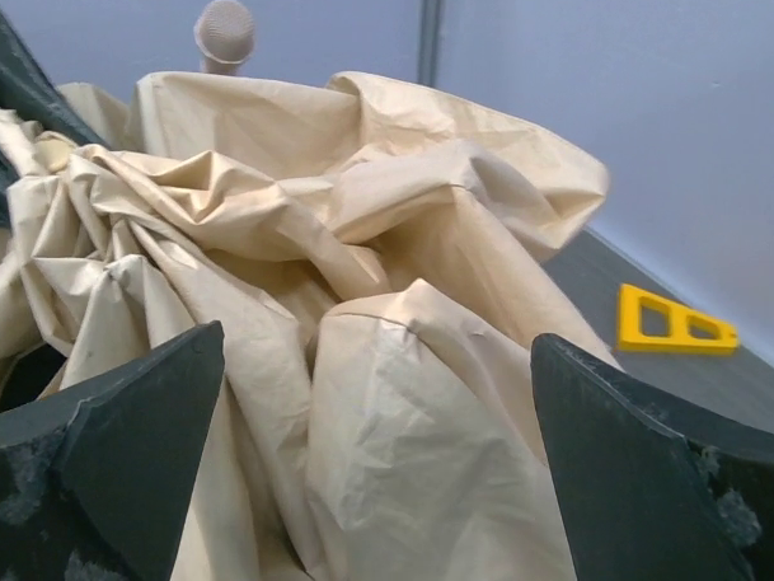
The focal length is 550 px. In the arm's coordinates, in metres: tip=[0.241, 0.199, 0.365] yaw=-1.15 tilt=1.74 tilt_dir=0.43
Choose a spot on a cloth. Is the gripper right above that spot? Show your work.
Cloth: pixel (361, 479)
Going straight down, the gripper lands at: (374, 339)
Offset right in the image ≈ -0.001 m
Offset up in the image ≈ -0.030 m
Image right, in the arm's axes = (cos(yaw), sin(yaw)) = (cos(-1.15), sin(-1.15)) = (0.408, -0.913)
Image up, in the arm's axes = (-sin(yaw), cos(yaw)) = (0.913, 0.408)
Move = offset right * image right + offset up * image up = -0.001 * (0.408, -0.913) + (-0.030) * (0.913, 0.408) = (-0.028, -0.011) m
New position = tip + move = (0.241, 0.199) + (-0.028, -0.011) = (0.213, 0.188) m
Length of the move = sqrt((-0.028)^2 + (-0.011)^2) = 0.030 m
Lined up (within 0.02 m)? 0.030 >= 0.02, so no
